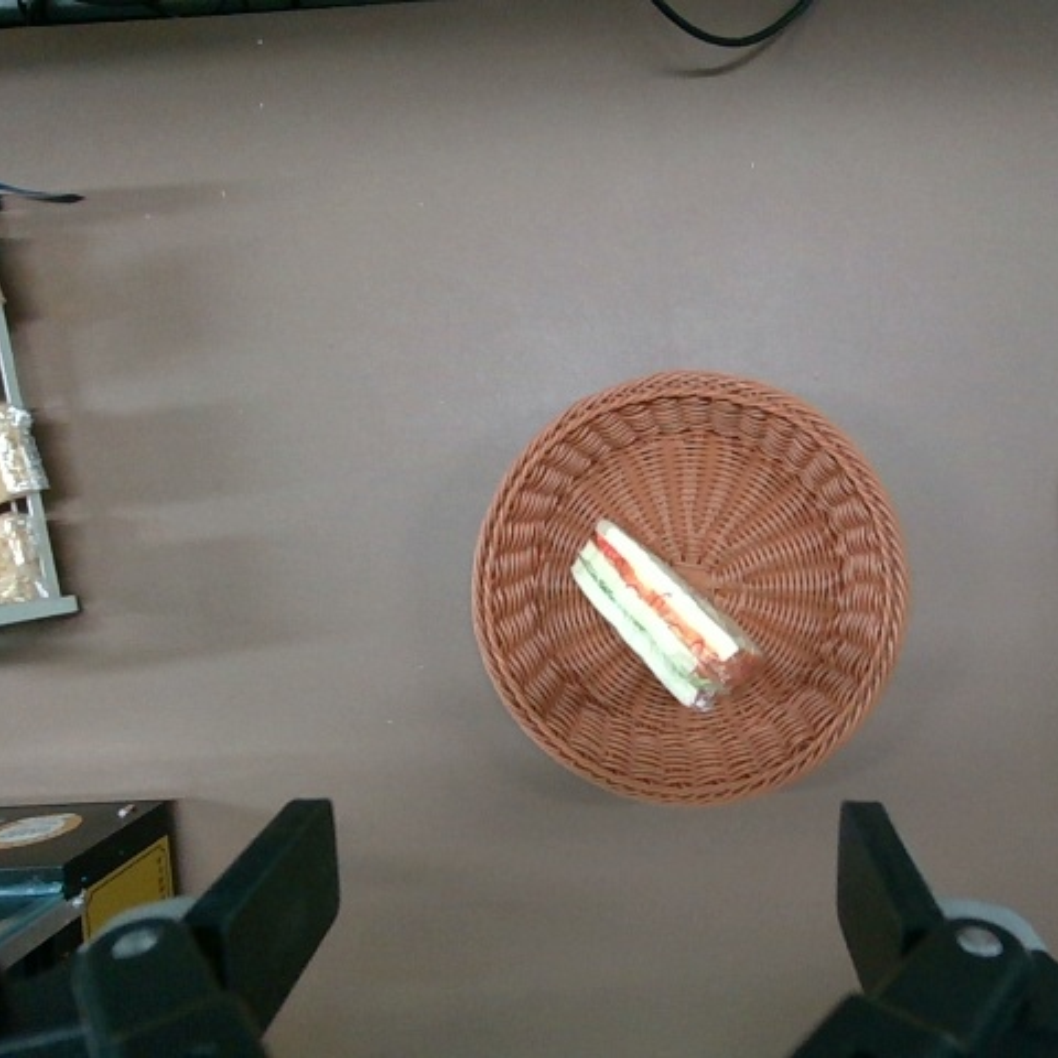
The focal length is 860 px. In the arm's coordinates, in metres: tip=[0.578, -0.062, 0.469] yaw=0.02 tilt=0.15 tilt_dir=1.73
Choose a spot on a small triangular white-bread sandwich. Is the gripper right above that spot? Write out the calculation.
Small triangular white-bread sandwich: at (660, 609)
Spot straight below the gripper: (648, 611)
Gap right in the image ≈ 0.007 m
Gap up in the image ≈ 0.002 m
Image right, in the arm's axes = (cos(yaw), sin(yaw)) = (cos(0.02), sin(0.02)) = (1.000, 0.020)
Image up, in the arm's axes = (-sin(yaw), cos(yaw)) = (-0.020, 1.000)
Move = gap right · image right + gap up · image up = 0.007 · (1.000, 0.020) + 0.002 · (-0.020, 1.000) = (0.007, 0.002) m
New position = tip + move = (0.578, -0.062) + (0.007, 0.002) = (0.585, -0.060) m
Distance to move = √(0.007² + 0.002²) = 0.007 m
Lined up (within 0.02 m)? 0.007 < 0.02, so yes
